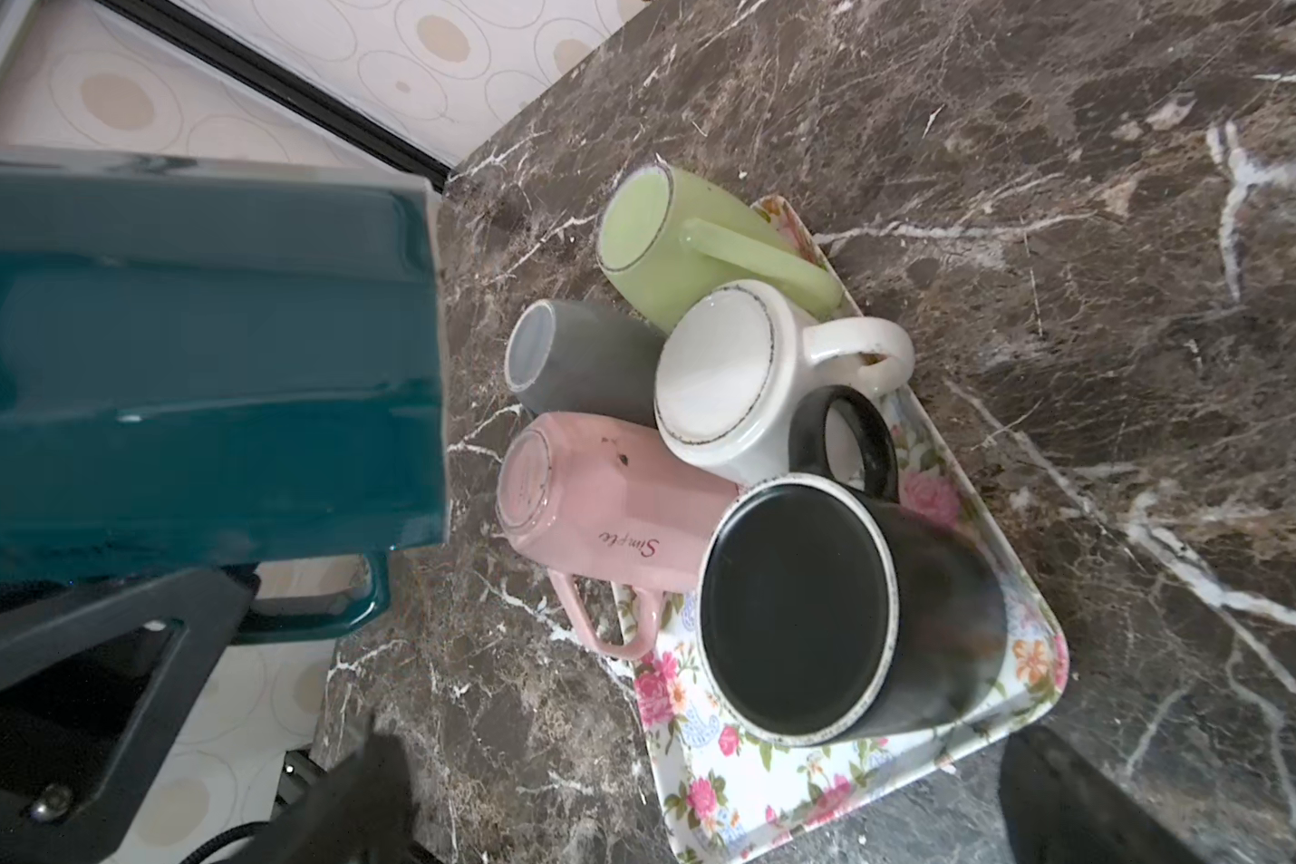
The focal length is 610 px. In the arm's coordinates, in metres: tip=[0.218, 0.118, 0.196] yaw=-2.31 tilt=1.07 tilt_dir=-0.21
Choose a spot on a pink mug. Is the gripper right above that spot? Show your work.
Pink mug: pixel (605, 508)
Going straight down, the gripper lands at: (1051, 716)
Error right in the picture ≈ -0.149 m
Error up in the picture ≈ 0.082 m
Picture right, in the arm's axes = (cos(yaw), sin(yaw)) = (cos(-2.31), sin(-2.31)) = (-0.674, -0.739)
Picture up, in the arm's axes = (-sin(yaw), cos(yaw)) = (0.739, -0.674)
Move = error right * picture right + error up * picture up = -0.149 * (-0.674, -0.739) + 0.082 * (0.739, -0.674) = (0.161, 0.055) m
Target = tip + move = (0.218, 0.118) + (0.161, 0.055) = (0.379, 0.173) m
Length of the move = sqrt(0.161^2 + 0.055^2) = 0.170 m
Lined up (within 0.02 m)? 0.170 >= 0.02, so no
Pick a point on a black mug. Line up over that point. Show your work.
Black mug: pixel (853, 610)
Going straight down, the gripper lands at: (1051, 716)
Error right in the picture ≈ -0.022 m
Error up in the picture ≈ 0.030 m
Picture right, in the arm's axes = (cos(yaw), sin(yaw)) = (cos(-2.31), sin(-2.31)) = (-0.674, -0.739)
Picture up, in the arm's axes = (-sin(yaw), cos(yaw)) = (0.739, -0.674)
Move = error right * picture right + error up * picture up = -0.022 * (-0.674, -0.739) + 0.030 * (0.739, -0.674) = (0.037, -0.004) m
Target = tip + move = (0.218, 0.118) + (0.037, -0.004) = (0.255, 0.114) m
Length of the move = sqrt(0.037^2 + (-0.004)^2) = 0.037 m
Already lined up (within 0.02 m)? 0.037 >= 0.02, so no
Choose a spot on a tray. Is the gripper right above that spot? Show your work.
Tray: pixel (744, 791)
Going straight down, the gripper lands at: (1051, 716)
Error right in the picture ≈ -0.145 m
Error up in the picture ≈ -0.034 m
Picture right, in the arm's axes = (cos(yaw), sin(yaw)) = (cos(-2.31), sin(-2.31)) = (-0.674, -0.739)
Picture up, in the arm's axes = (-sin(yaw), cos(yaw)) = (0.739, -0.674)
Move = error right * picture right + error up * picture up = -0.145 * (-0.674, -0.739) + (-0.034) * (0.739, -0.674) = (0.073, 0.130) m
Target = tip + move = (0.218, 0.118) + (0.073, 0.130) = (0.291, 0.248) m
Length of the move = sqrt(0.073^2 + 0.130^2) = 0.149 m
Lined up (within 0.02 m)? 0.149 >= 0.02, so no
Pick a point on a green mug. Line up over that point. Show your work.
Green mug: pixel (684, 240)
Going straight down, the gripper lands at: (1051, 716)
Error right in the picture ≈ -0.093 m
Error up in the picture ≈ 0.191 m
Picture right, in the arm's axes = (cos(yaw), sin(yaw)) = (cos(-2.31), sin(-2.31)) = (-0.674, -0.739)
Picture up, in the arm's axes = (-sin(yaw), cos(yaw)) = (0.739, -0.674)
Move = error right * picture right + error up * picture up = -0.093 * (-0.674, -0.739) + 0.191 * (0.739, -0.674) = (0.204, -0.060) m
Target = tip + move = (0.218, 0.118) + (0.204, -0.060) = (0.422, 0.058) m
Length of the move = sqrt(0.204^2 + (-0.060)^2) = 0.213 m
Already lined up (within 0.02 m)? 0.213 >= 0.02, so no
